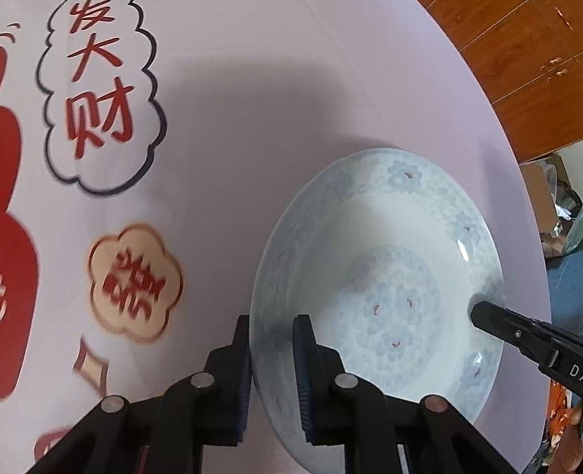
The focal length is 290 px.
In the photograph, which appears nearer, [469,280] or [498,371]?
[469,280]

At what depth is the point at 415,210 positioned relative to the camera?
0.16 meters

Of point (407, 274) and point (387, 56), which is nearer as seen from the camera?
point (407, 274)

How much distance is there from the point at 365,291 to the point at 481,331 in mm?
99

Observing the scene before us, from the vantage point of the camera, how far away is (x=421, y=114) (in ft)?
0.72

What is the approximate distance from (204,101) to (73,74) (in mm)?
94

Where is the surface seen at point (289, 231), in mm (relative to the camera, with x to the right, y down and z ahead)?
(-1, -3, 129)

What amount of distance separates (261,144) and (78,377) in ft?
0.53

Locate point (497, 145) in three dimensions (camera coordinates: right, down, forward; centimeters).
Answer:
(23.6, -10.5, 26.3)

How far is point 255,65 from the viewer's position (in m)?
0.17

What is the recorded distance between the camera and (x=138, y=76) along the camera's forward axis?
0.469 ft

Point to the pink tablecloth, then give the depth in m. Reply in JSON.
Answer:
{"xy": [270, 94], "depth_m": 0.170}

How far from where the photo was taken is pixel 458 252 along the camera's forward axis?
0.564 feet

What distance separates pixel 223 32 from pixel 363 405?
0.739 ft

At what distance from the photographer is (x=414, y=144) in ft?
0.68

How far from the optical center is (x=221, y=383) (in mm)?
78

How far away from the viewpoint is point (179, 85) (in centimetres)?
15.1

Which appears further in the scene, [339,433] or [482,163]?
[482,163]
